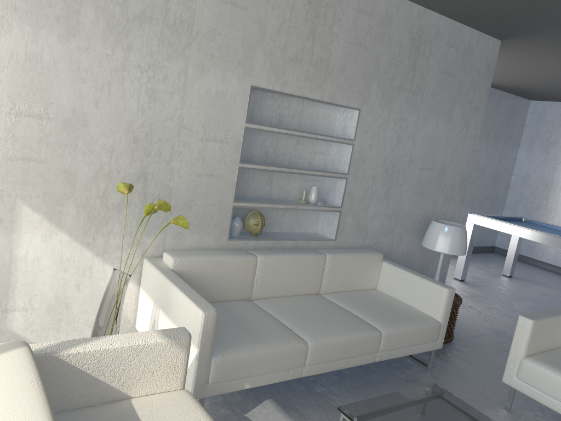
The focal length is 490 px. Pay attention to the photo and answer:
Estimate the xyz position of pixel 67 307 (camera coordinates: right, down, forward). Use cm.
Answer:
(-117, 53, 266)

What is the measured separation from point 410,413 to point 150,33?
92.7 inches

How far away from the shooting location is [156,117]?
8.83 ft

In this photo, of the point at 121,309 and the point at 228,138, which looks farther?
the point at 228,138

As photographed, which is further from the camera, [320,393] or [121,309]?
[320,393]

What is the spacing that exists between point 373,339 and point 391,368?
20.7 inches

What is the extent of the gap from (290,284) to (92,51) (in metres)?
1.81

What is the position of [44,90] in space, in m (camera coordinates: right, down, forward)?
(-1.14, -0.58, 2.36)

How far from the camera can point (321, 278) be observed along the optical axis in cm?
336

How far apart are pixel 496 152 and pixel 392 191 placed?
14.2 feet

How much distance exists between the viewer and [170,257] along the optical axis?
2.72 metres

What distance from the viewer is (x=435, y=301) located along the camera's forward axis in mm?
3289

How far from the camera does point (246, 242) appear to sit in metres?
3.23

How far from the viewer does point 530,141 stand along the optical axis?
762 cm

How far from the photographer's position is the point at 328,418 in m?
2.56

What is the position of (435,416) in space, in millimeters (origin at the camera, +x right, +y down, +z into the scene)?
(766, 1017, 2396)

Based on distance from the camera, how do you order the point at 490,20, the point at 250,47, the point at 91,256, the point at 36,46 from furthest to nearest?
the point at 490,20
the point at 250,47
the point at 91,256
the point at 36,46

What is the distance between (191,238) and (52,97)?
1.10 metres

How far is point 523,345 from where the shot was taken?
2.88m

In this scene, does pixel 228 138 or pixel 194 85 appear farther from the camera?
pixel 228 138

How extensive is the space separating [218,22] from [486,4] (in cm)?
188

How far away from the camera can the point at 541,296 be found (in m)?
5.78

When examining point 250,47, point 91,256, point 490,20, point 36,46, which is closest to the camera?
point 36,46
